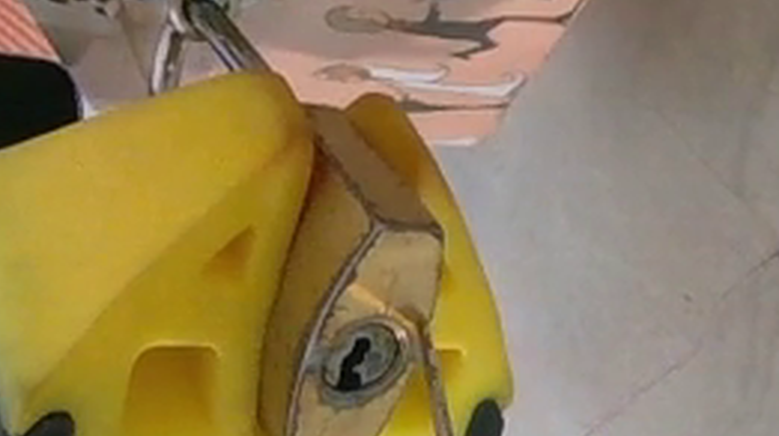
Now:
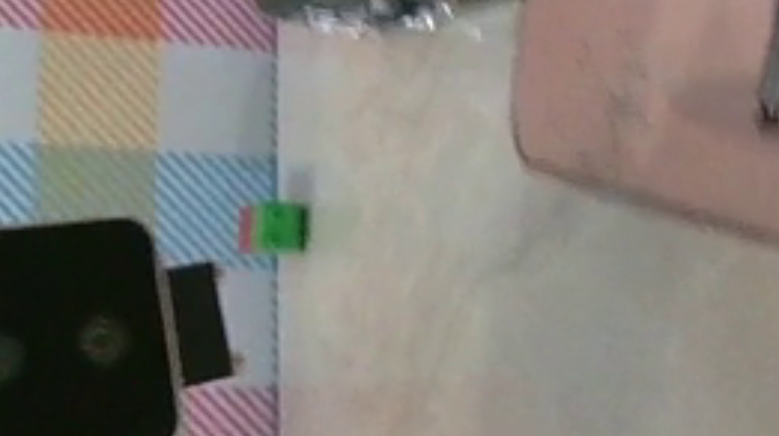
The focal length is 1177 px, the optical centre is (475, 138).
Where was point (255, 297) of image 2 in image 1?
hidden
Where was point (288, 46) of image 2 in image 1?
hidden
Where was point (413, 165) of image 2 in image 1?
hidden
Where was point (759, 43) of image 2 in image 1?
out of view
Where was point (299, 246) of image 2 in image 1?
hidden
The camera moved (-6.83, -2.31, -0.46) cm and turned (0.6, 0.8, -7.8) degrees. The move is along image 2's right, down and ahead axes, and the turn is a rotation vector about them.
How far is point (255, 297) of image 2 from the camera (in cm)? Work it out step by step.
In image 1: hidden, so can't triangulate
Depth by eye ≈ 87.5 cm
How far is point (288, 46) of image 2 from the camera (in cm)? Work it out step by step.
In image 1: hidden, so can't triangulate
Depth by eye ≈ 82.3 cm
